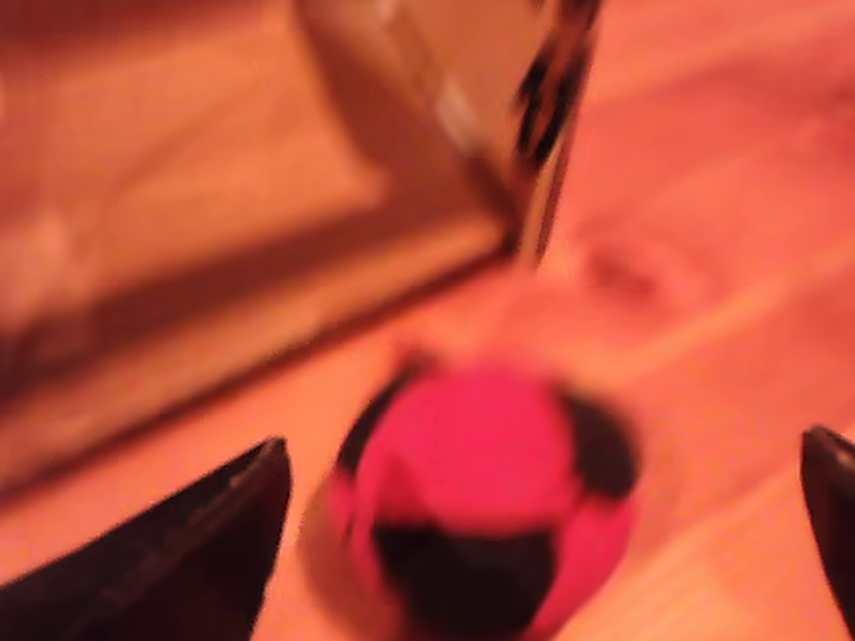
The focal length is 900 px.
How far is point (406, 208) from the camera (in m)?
0.23
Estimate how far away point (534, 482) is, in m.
0.16
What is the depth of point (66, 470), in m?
0.19
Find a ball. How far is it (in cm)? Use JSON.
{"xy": [482, 482], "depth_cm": 15.8}
